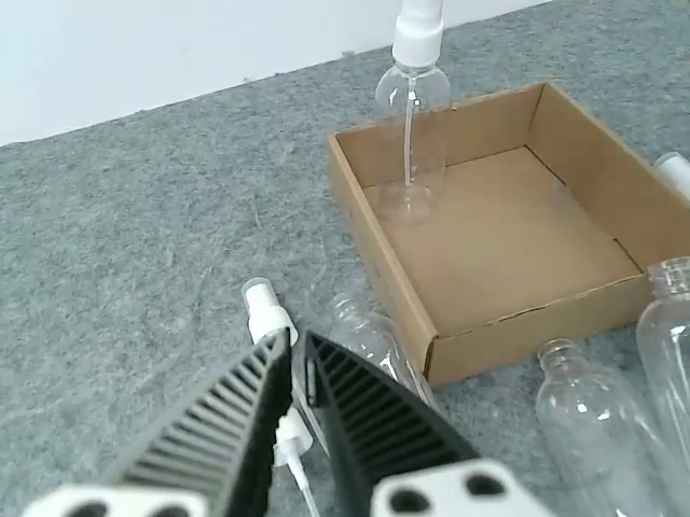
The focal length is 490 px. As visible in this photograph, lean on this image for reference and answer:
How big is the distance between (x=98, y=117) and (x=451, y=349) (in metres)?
0.453

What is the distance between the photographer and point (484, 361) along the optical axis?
286 mm

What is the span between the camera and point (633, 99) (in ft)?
1.552

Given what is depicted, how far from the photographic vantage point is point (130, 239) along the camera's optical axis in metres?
0.393

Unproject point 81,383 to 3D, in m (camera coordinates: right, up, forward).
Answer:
(-0.170, -0.078, 0.316)

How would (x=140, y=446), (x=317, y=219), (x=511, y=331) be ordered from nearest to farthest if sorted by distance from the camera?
(x=140, y=446), (x=511, y=331), (x=317, y=219)

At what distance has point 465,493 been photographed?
72 mm

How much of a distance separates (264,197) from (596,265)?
26.1 centimetres

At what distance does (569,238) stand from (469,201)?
0.079 meters

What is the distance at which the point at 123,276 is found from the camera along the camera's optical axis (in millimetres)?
370

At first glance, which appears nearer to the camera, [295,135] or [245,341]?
[245,341]

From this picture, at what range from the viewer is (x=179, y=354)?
0.322 m

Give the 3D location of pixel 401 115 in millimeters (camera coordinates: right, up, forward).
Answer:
(39, 98, 324)

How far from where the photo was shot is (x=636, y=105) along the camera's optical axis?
18.36 inches

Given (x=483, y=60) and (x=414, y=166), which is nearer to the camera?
(x=414, y=166)

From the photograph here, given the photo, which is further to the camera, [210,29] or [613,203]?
[210,29]

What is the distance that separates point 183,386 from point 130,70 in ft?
1.162

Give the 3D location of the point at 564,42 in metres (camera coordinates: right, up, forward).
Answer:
(0.243, 0.243, 0.537)

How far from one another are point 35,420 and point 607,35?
2.132 feet

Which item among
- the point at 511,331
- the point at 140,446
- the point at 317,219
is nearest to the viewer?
the point at 140,446

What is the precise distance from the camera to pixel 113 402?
0.305m

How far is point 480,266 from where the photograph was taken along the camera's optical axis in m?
0.354

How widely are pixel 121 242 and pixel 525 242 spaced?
31.5cm
